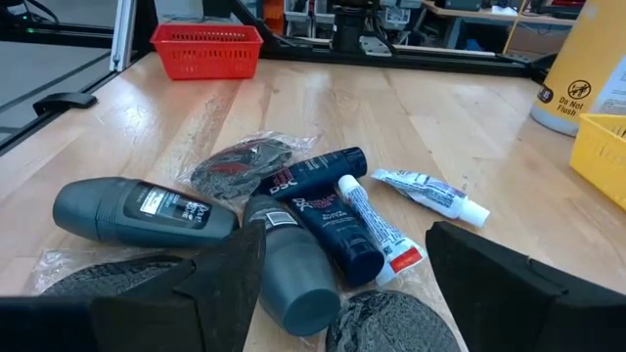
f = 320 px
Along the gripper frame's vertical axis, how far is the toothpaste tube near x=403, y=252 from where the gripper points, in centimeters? down: 5.8 cm
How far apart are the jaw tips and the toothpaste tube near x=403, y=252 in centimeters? approx. 10.6 cm
